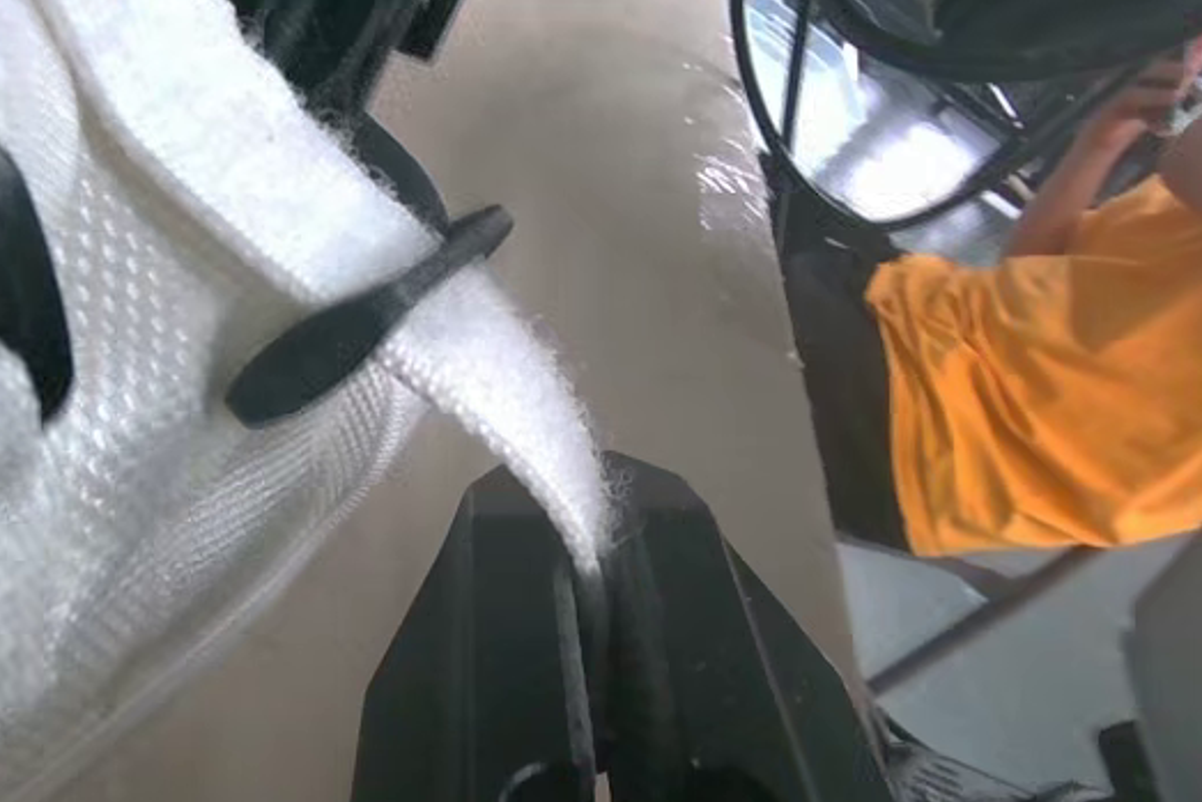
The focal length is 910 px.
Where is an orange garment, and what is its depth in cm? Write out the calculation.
Pixel: (1053, 380)
Edge pixels: (1042, 255), (1086, 544)
Apparent size = sqrt((1086 - 1042)^2 + (544 - 255)^2) = 292 px
Physical size: about 27.7 cm
Depth = focal length * physical size / apparent size = 910 * 27.7 / 292 = 86.3 cm
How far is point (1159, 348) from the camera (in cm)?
78.8
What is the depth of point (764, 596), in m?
0.070
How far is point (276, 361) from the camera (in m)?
0.064
